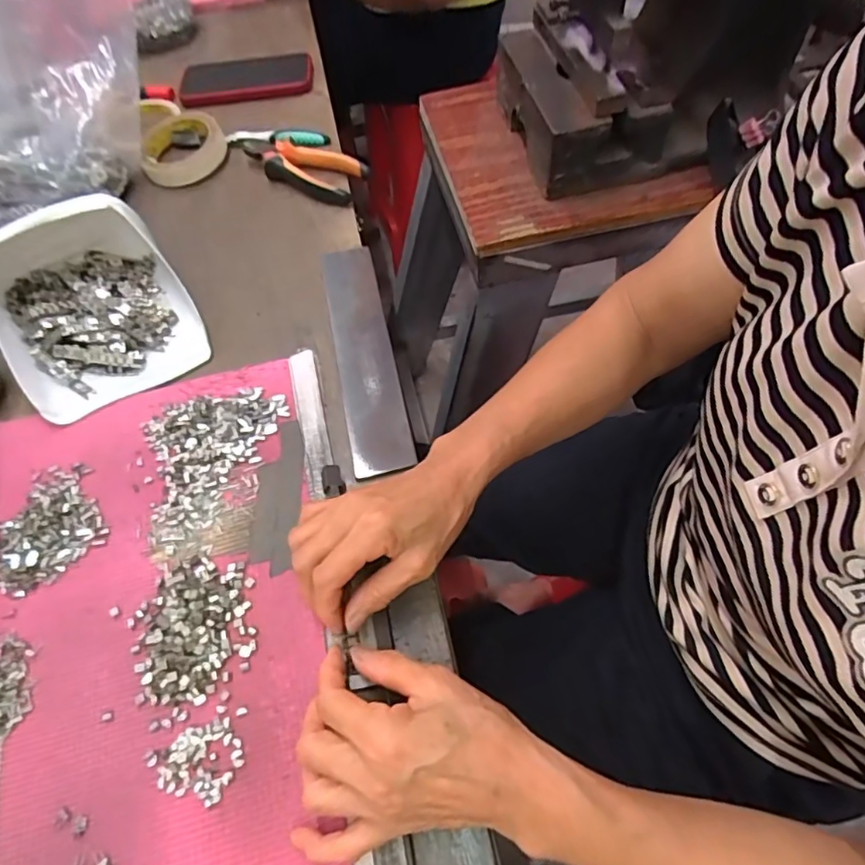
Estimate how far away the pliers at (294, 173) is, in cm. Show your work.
Edges: (233, 136), (363, 178)
True span across the line of sight ≈ 15.0 cm
Span in pixels = √((363 − 233)² + (178 − 136)²) = 137 px
Focal length ≈ 560 px
Depth = focal length × true span ÷ span in pixels = 560 × 15.0 ÷ 137 = 61.3 cm
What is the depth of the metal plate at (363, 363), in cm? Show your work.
Edges: (350, 248), (388, 474)
True span across the line of sight ≈ 20.1 cm
Span in pixels = √((388 − 350)² + (474 − 248)²) = 229 px
Depth = focal length × true span ÷ span in pixels = 560 × 20.1 ÷ 229 = 49.2 cm
